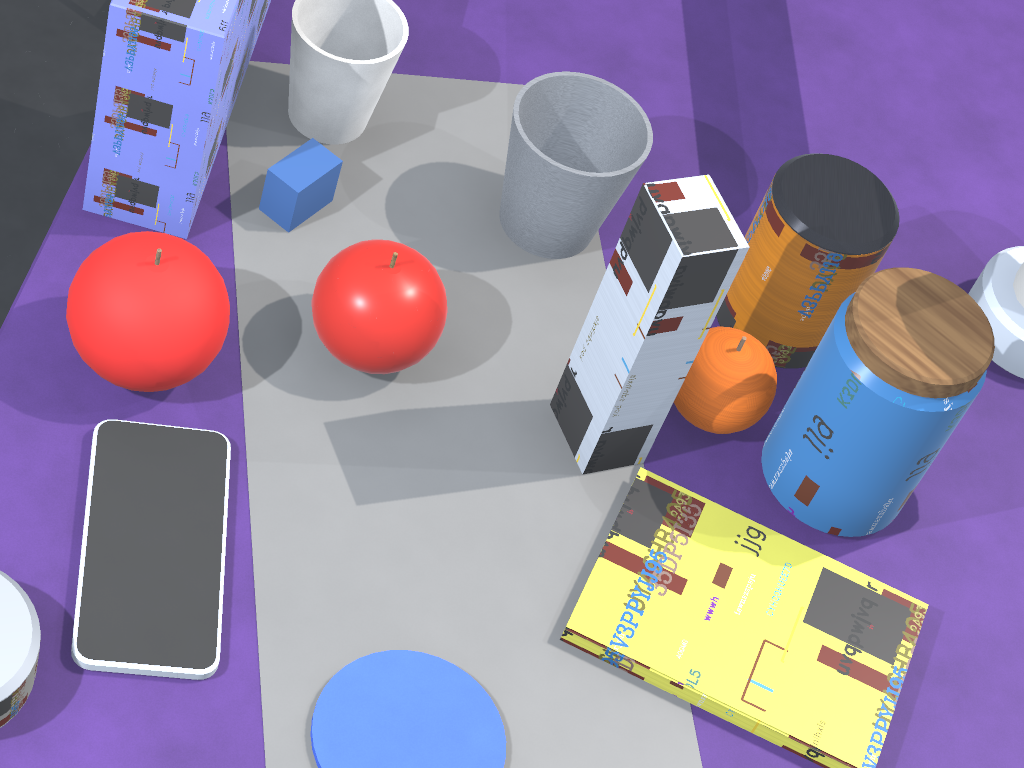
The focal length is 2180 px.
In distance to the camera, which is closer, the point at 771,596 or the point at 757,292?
the point at 771,596

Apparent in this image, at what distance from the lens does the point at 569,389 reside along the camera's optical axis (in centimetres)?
117.6

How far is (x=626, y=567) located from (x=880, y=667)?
5.58 inches

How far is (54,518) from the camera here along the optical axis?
3.550ft

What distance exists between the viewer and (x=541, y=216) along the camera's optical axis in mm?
1238

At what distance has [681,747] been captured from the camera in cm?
108.8

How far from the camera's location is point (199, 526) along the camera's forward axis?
109.0 cm

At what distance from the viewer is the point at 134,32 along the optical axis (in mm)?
1102

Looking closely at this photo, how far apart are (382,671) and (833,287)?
1.104 ft

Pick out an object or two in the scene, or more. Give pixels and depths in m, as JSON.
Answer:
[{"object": "phone", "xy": [153, 551], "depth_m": 1.074}]

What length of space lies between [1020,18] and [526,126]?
0.448 m

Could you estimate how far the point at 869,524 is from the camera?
1.183 m

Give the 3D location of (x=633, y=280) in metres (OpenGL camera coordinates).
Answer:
(0.061, 0.052, -1.089)

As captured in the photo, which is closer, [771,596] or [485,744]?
[485,744]

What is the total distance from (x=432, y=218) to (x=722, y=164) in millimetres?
202

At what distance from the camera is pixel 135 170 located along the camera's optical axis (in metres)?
1.177

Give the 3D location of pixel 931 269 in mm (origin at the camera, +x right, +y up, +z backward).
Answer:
(258, 71, -1343)

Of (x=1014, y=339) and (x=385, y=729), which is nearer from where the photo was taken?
(x=385, y=729)
